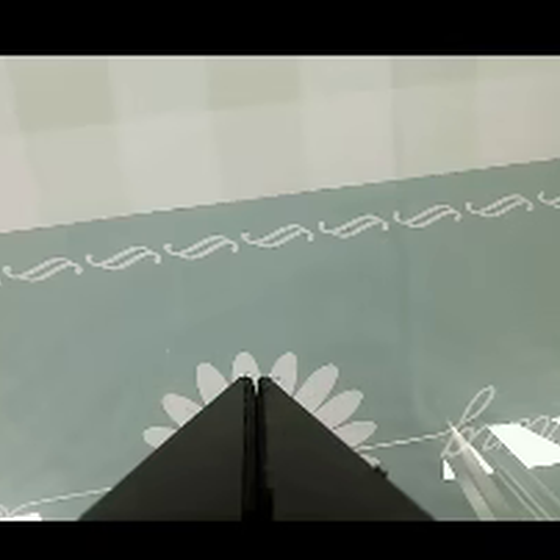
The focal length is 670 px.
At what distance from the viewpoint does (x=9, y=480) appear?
31.5 cm

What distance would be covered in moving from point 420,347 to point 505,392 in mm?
55

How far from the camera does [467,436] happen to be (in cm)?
34.8

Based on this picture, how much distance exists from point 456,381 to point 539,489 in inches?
3.38

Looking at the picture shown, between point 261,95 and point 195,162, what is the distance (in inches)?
1.58

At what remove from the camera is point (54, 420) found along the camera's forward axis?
0.31m

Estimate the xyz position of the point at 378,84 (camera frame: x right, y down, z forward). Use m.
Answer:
(0.043, -0.085, 0.293)

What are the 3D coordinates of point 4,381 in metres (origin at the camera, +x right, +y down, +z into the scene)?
(-0.127, 0.047, 0.302)

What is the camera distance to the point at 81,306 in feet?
0.98

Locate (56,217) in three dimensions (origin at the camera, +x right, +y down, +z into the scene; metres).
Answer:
(-0.097, -0.027, 0.287)

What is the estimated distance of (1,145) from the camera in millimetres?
276

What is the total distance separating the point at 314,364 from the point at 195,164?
111 mm

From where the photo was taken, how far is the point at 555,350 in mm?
343

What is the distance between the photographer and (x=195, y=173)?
0.956 feet

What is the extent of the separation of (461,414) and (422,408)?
0.02 meters

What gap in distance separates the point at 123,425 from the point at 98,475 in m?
0.03

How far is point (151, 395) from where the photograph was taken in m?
0.32

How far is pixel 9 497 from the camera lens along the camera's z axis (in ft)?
1.04
